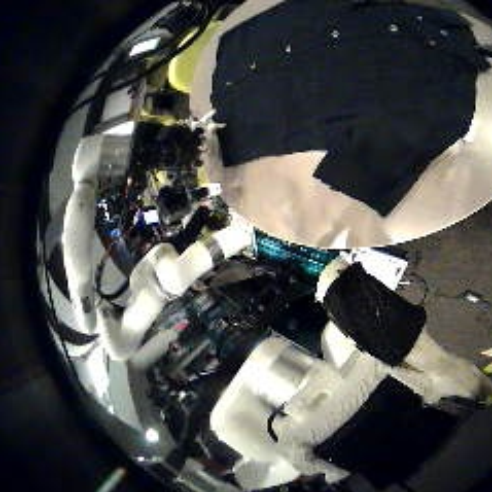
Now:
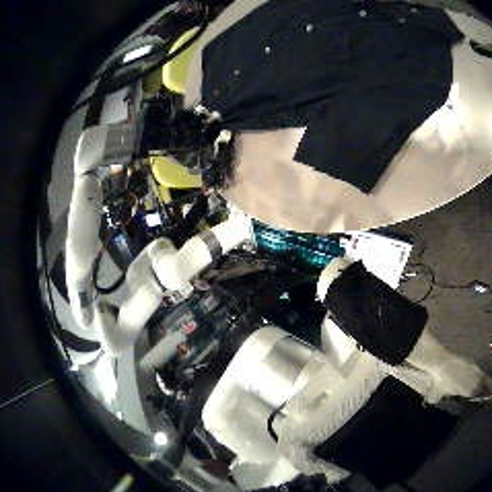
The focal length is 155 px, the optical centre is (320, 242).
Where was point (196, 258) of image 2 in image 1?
[197, 262]
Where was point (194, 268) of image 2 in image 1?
[195, 272]
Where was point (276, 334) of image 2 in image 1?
[281, 345]
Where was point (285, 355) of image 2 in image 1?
[290, 362]
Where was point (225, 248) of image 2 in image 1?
[226, 254]
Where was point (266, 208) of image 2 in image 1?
[270, 220]
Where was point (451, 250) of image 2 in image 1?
[446, 261]
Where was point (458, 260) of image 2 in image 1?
[451, 271]
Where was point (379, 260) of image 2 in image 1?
[376, 272]
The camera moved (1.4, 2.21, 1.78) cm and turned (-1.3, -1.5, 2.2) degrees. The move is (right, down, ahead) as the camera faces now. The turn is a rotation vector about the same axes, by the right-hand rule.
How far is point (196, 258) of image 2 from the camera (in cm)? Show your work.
Match in image 1: (197, 262)
Lens distortion: too large to triangulate
Estimated depth ~ 36.1 cm
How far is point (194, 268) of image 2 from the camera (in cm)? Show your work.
Match in image 1: (195, 272)
Lens distortion: too large to triangulate
Estimated depth ~ 35.5 cm
